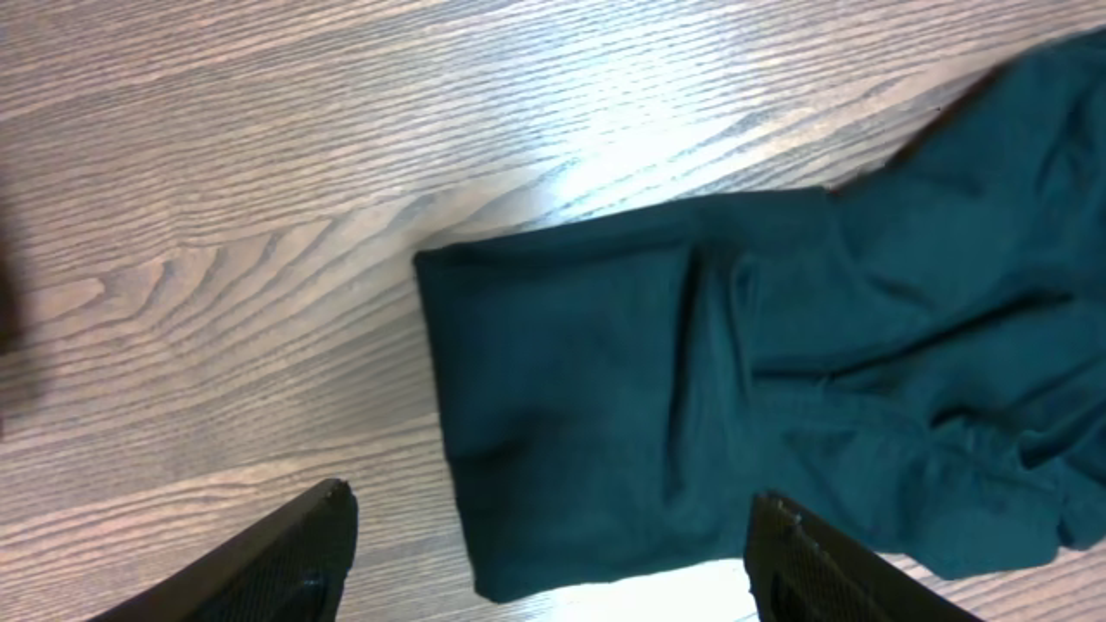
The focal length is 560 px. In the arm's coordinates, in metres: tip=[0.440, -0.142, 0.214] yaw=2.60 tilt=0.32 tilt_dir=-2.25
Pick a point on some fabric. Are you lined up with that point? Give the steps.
Fabric: pixel (832, 348)
Spot straight below the gripper: (535, 320)
Offset right in the image ≈ 0.165 m
Offset up in the image ≈ -0.015 m
Image right, in the arm's axes = (cos(yaw), sin(yaw)) = (cos(2.60), sin(2.60)) = (-0.857, 0.516)
Image up, in the arm's axes = (-sin(yaw), cos(yaw)) = (-0.516, -0.857)
Move = offset right × image right + offset up × image up = 0.165 × (-0.857, 0.516) + (-0.015) × (-0.516, -0.857) = (-0.134, 0.098) m
New position = tip + move = (0.440, -0.142) + (-0.134, 0.098) = (0.306, -0.044) m
Length of the move = √((-0.134)² + 0.098²) = 0.166 m
Lined up (within 0.02 m)? 0.166 ≥ 0.02, so no
